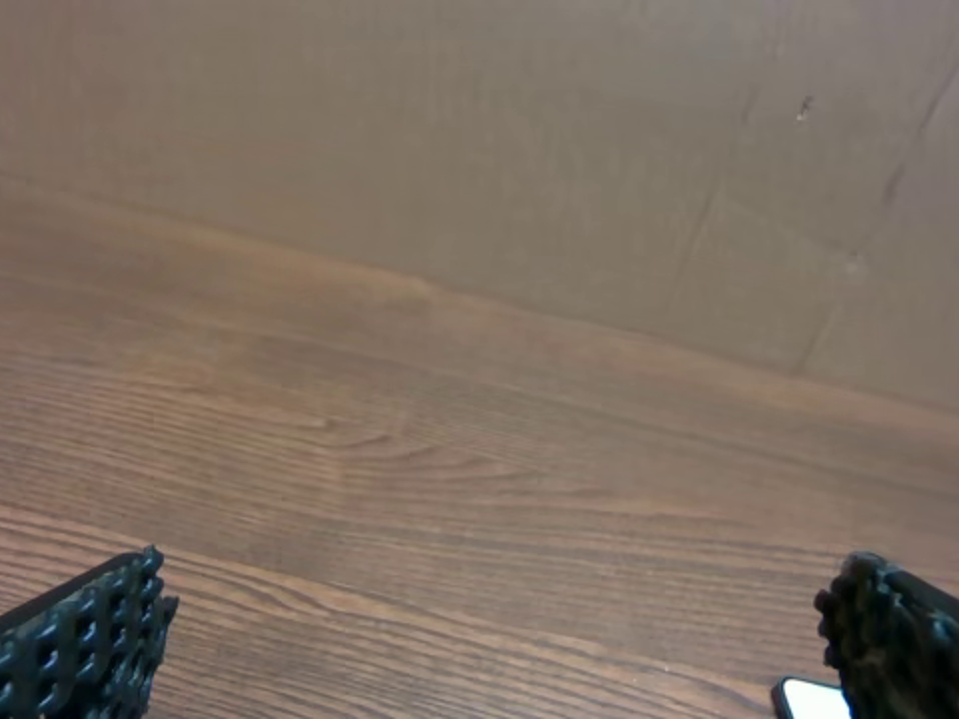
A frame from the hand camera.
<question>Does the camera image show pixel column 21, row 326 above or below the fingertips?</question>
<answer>Above.</answer>
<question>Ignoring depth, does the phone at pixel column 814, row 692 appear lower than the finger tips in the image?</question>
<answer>Yes.</answer>
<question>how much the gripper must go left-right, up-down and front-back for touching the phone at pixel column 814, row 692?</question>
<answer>Right 16 cm; down 20 cm; forward 13 cm.</answer>
